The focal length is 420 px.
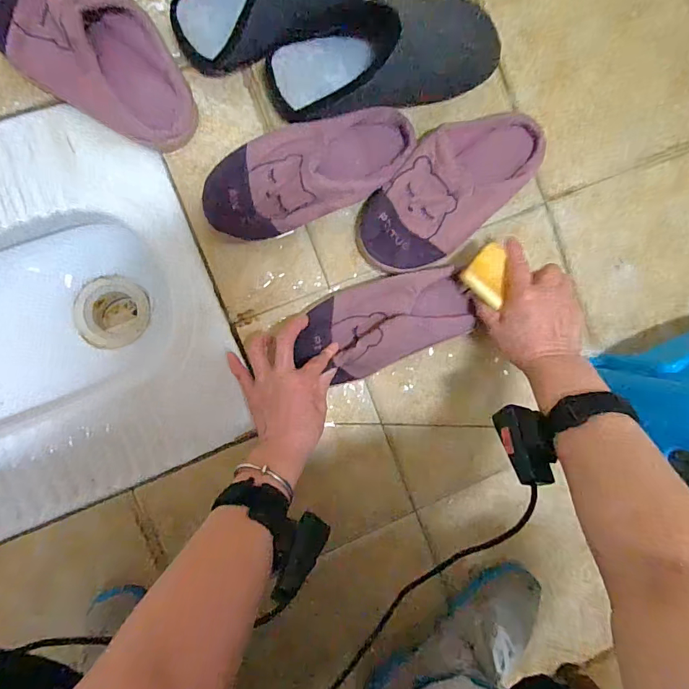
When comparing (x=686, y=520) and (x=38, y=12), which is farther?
(x=38, y=12)

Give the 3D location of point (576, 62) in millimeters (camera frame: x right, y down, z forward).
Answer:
(287, -352, 540)

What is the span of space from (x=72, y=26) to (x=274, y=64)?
203 mm

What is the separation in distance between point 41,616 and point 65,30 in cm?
63.7

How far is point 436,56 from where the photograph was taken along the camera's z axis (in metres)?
0.47

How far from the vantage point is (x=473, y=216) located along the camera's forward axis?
1.675ft

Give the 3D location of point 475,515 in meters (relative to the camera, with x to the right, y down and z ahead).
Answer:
(0.161, 0.213, 0.551)

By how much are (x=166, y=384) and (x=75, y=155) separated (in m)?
0.27

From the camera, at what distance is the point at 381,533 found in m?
0.53

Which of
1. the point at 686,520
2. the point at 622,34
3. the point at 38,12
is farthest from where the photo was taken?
the point at 622,34

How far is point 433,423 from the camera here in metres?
0.55

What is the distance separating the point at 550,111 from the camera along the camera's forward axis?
545 mm

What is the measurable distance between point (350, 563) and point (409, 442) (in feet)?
0.51

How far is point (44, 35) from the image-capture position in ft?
1.31

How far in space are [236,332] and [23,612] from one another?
0.40 metres

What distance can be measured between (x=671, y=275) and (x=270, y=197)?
1.773 feet

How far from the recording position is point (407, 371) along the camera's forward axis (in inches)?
20.94

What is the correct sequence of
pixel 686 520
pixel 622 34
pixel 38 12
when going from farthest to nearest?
pixel 622 34 → pixel 38 12 → pixel 686 520

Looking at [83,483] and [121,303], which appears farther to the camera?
[121,303]

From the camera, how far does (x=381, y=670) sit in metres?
0.50

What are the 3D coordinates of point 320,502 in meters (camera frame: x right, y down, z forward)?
(-0.030, 0.184, 0.502)

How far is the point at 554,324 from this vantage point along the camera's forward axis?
0.44m

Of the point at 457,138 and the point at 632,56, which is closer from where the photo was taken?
the point at 457,138
